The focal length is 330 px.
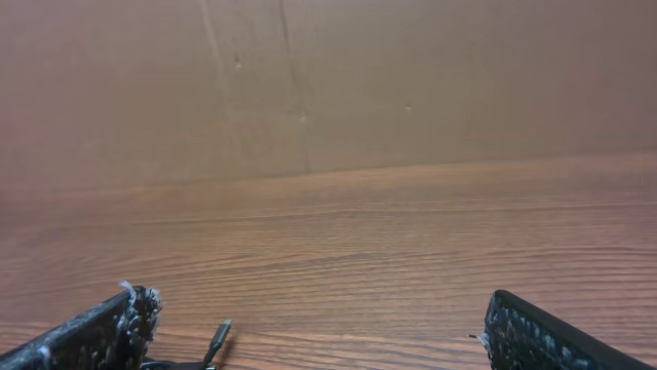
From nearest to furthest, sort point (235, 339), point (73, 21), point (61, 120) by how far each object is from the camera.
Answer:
point (235, 339) → point (73, 21) → point (61, 120)

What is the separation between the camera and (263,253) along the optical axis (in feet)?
1.46

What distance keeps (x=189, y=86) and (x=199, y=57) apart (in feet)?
0.20

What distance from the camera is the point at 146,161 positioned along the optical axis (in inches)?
28.45

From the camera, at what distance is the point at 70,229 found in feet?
1.98

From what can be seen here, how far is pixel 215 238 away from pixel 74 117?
1.595 feet

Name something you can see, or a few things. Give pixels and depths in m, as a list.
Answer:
- creased cardboard-like wall [307, 83]: 0.596 m

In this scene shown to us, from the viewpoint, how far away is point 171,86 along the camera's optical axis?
64.1cm

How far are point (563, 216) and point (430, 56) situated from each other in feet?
1.01

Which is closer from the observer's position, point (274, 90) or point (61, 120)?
point (274, 90)

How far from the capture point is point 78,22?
0.62 meters

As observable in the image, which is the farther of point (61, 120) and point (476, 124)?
point (61, 120)

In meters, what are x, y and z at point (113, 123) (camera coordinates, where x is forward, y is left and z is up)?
(0.697, 0.448, 0.126)

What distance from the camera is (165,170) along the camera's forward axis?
0.72 metres

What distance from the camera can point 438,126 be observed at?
58.6 centimetres

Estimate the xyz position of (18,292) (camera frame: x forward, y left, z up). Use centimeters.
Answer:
(44.9, 41.7, -14.8)

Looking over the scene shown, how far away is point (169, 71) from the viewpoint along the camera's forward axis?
24.76 inches

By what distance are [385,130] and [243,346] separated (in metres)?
0.43
